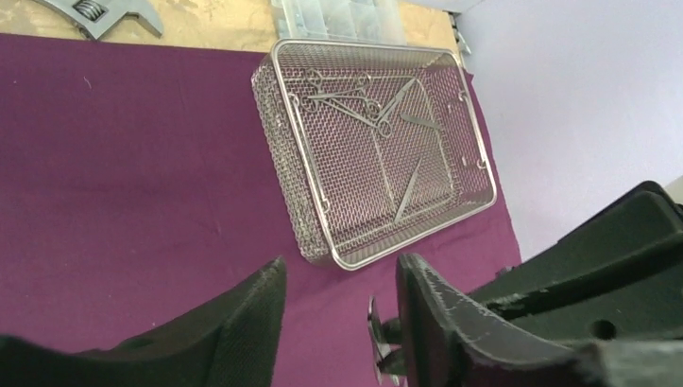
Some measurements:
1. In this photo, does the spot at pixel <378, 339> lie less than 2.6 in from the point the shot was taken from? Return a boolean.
False
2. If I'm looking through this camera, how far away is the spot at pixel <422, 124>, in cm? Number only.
64.6
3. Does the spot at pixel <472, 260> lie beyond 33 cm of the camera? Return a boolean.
True
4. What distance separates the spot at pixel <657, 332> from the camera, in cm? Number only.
12.8
